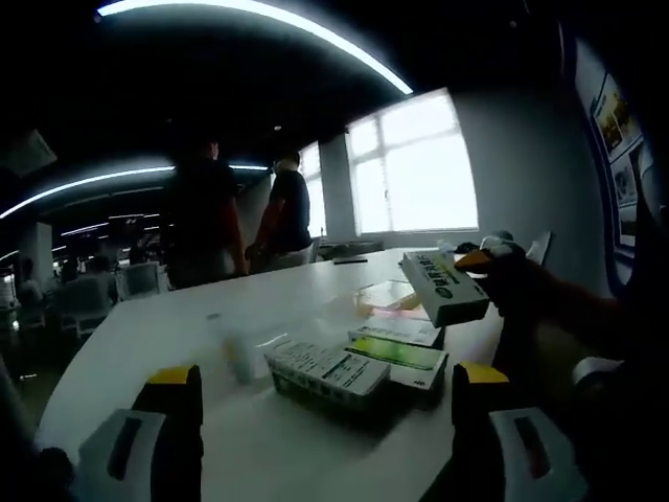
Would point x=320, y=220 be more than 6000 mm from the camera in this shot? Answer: No.
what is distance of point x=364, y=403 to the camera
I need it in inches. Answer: 5.6 in from the camera.
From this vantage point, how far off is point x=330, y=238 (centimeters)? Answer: It's roughly 329.3 cm from the lens.
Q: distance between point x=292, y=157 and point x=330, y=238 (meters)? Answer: My estimate is 1.825 m.
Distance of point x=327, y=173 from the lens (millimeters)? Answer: The depth is 3127 mm.
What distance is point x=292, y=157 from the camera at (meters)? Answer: Roughly 1.548 m from the viewpoint.
